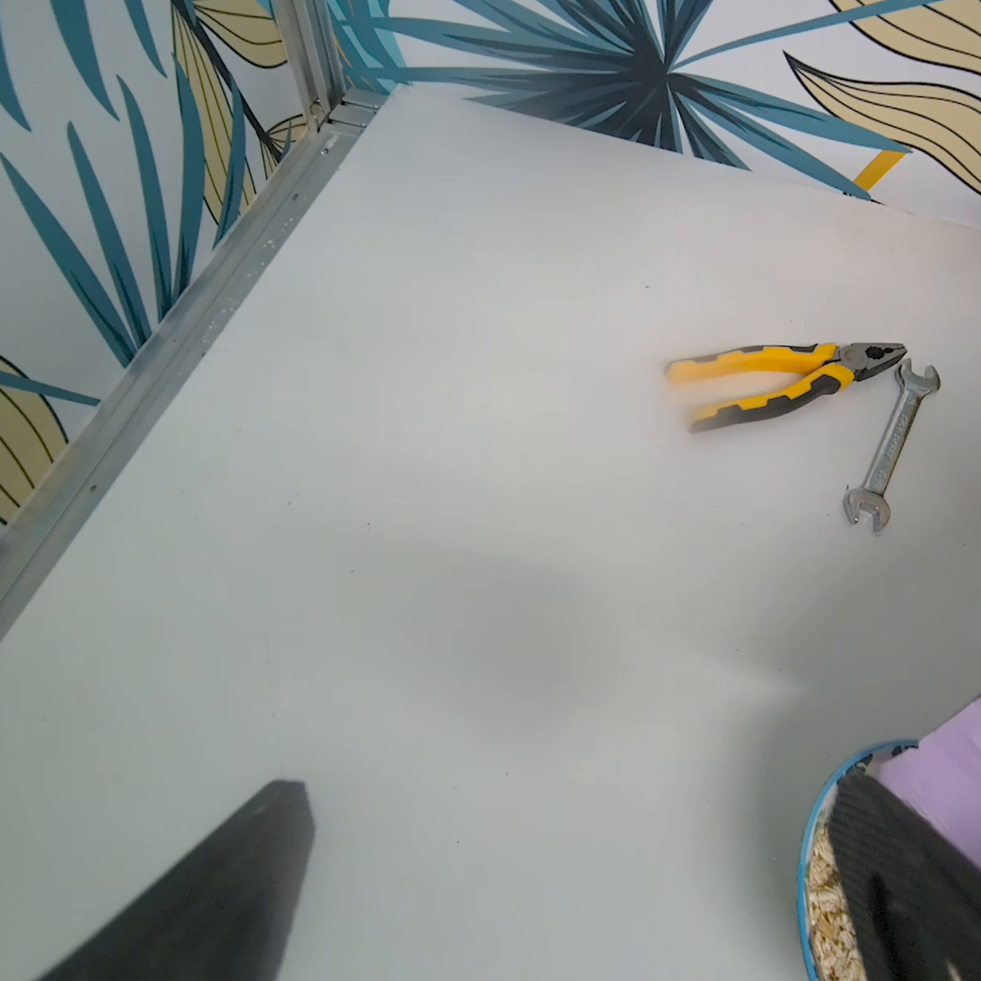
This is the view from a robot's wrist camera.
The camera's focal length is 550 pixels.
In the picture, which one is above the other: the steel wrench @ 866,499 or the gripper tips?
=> the steel wrench @ 866,499
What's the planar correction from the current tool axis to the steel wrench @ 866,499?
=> 18.4 centimetres right, 7.2 centimetres down
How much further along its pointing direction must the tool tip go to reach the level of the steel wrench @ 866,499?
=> 23.8 centimetres
